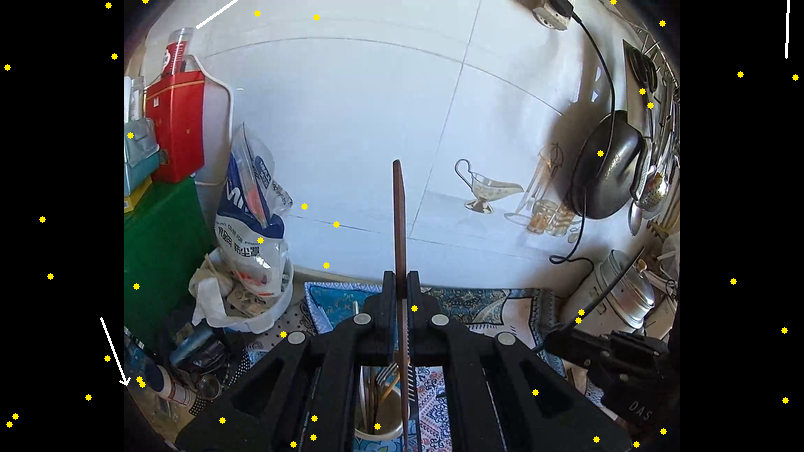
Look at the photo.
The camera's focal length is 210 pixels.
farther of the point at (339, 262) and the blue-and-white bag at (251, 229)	The point at (339, 262).
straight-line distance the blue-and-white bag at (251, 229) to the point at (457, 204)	31 cm.
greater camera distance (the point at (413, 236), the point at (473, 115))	The point at (413, 236).
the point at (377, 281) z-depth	43 cm.
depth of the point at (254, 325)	24 cm.
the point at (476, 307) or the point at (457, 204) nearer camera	The point at (457, 204).
